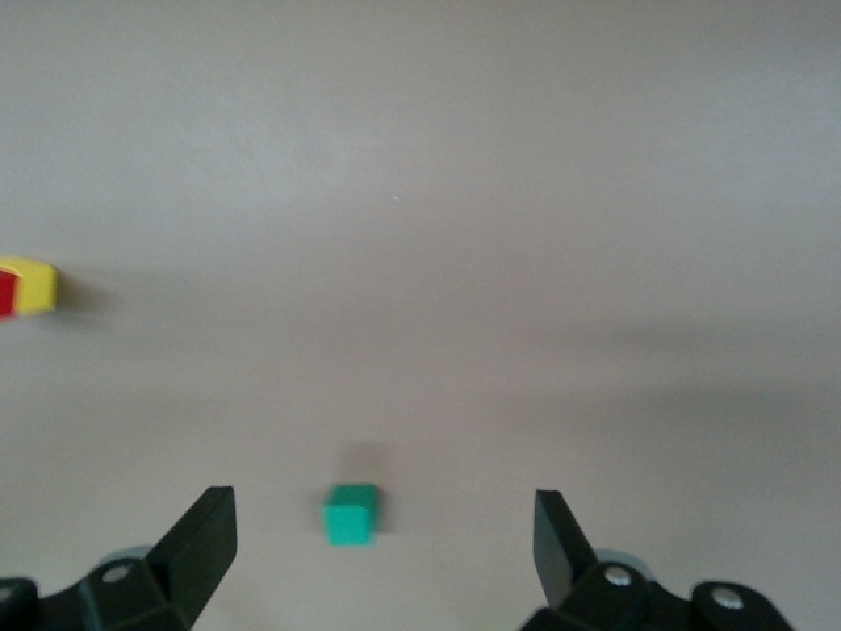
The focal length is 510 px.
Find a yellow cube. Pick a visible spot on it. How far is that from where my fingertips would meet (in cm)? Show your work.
Where the fingertips would meet: at (390, 502), depth ~ 16.4 cm
Yellow cube: at (41, 285), depth ~ 56.6 cm
Ahead = object depth - fingertip depth = 56.6 - 16.4 = 40.2 cm
Right of the fingertips ~ -41.9 cm
Down from the fingertips ~ -9.5 cm
Total distance = sqrt(ahead**2 + right**2 + down**2) = sqrt(40.2**2 + (-41.9)**2 + (-9.5)**2) = 58.8 cm
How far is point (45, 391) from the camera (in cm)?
61.6
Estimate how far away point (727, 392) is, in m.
0.540
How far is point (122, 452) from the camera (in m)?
0.623
